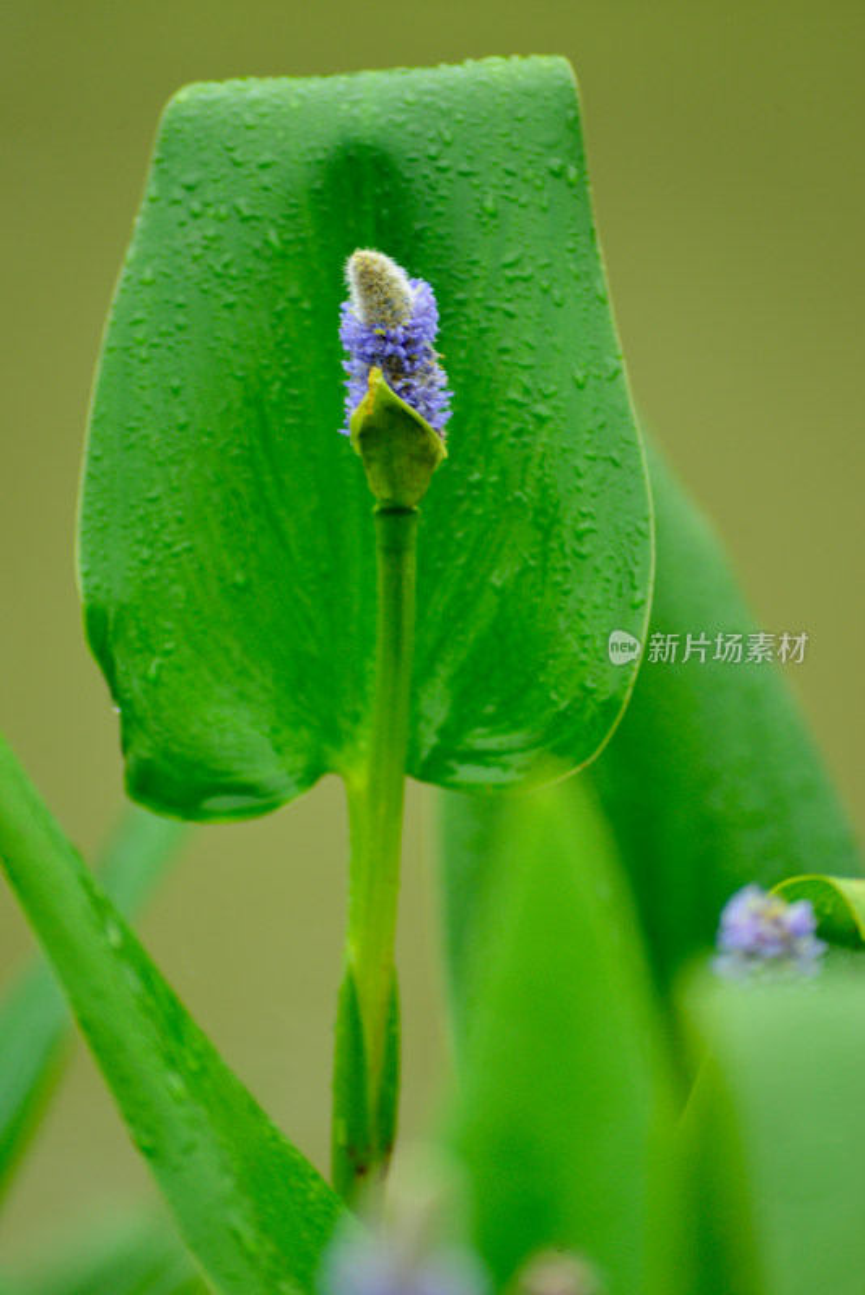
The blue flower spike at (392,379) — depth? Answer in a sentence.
It's roughly 36.2 cm from the lens.
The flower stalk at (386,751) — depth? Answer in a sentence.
It's roughly 37.6 cm from the lens.
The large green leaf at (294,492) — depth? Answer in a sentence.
It's roughly 42.6 cm from the lens.
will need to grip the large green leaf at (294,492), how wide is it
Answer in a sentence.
I'd say 11.9 cm.
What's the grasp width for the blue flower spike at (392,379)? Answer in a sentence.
That'd be about 1.8 cm.
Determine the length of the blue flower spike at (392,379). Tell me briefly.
Around 4.6 cm long.
